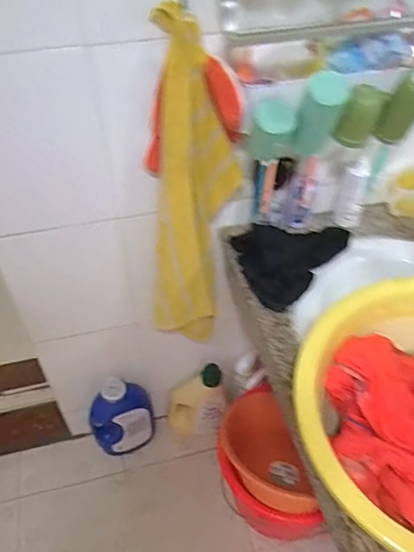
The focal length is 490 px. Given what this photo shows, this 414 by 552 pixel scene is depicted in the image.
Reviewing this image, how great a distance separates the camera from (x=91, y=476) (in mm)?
1458

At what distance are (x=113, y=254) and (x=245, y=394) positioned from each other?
534mm

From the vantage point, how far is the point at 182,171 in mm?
880

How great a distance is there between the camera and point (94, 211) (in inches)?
39.22

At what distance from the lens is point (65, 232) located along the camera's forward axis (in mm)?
1016

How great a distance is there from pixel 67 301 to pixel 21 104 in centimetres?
53.2

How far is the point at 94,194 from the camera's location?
3.176 feet

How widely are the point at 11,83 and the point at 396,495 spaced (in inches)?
31.14

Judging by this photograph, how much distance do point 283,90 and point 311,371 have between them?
0.422 metres

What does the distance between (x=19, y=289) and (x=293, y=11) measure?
0.812 metres

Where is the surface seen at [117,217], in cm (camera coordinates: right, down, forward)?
(-18.3, -11.9, 101.1)

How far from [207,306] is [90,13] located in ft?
2.106

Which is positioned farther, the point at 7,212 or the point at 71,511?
the point at 71,511

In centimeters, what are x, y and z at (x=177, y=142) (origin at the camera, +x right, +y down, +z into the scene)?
(-5.0, -22.7, 84.7)

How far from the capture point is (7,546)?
134.7 cm

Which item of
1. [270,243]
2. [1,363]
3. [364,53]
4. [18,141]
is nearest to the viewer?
[364,53]

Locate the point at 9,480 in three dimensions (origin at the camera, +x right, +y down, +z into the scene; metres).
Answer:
(-0.588, 0.606, 1.467)

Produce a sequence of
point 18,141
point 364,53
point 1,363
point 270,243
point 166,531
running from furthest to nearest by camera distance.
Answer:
point 1,363 > point 166,531 > point 270,243 > point 18,141 > point 364,53

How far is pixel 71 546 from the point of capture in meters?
1.342

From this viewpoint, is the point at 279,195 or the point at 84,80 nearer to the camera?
the point at 84,80

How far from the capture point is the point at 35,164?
0.901m

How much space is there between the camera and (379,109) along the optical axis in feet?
2.592

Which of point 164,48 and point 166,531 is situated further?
point 166,531
